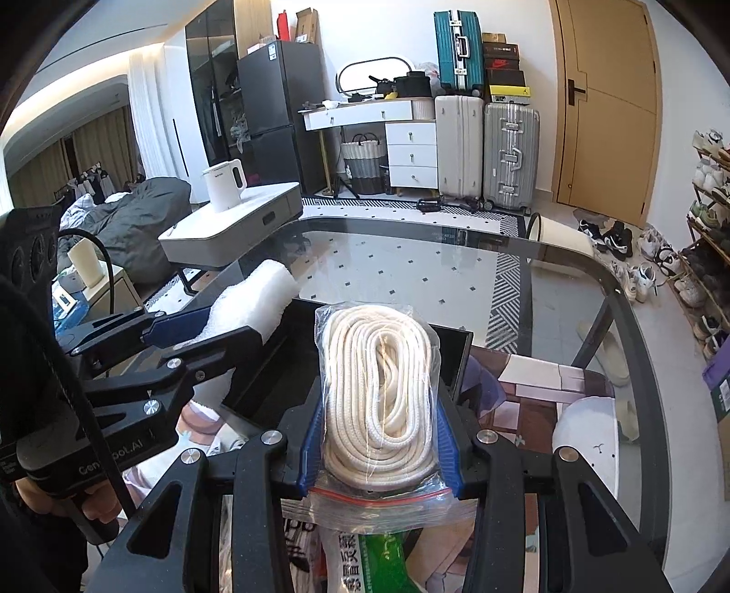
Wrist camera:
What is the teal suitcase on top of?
A silver suitcase

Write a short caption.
A gripper holds a bagged coil of cream rope over a glass table in a lived-in room.

How far away does the printed mat near x=538, y=387 sit from the point where this was shot? Answer in mm.
234 millimetres from the camera.

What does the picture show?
Two black grippers work over a glass table, one holding a clear bag of coiled cream cord and the other a white fluffy item, with a fridge, suitcases, a door and shoes in the room behind.

